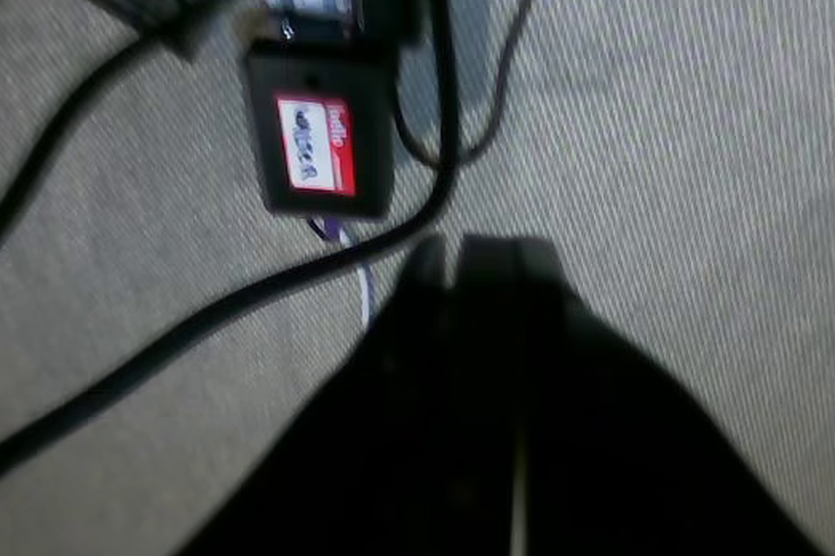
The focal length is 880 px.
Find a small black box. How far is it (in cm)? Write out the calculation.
Location: (323, 85)
Endpoints: (319, 43), (319, 214)
Size in pixels = 214 − 43 = 171 px
True size ≈ 12.4 cm
Depth = focal length × true size ÷ size in pixels = 880 × 12.4 ÷ 171 = 63.8 cm
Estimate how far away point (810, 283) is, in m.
0.801
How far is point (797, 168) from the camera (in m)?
0.721
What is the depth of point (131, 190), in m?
0.779
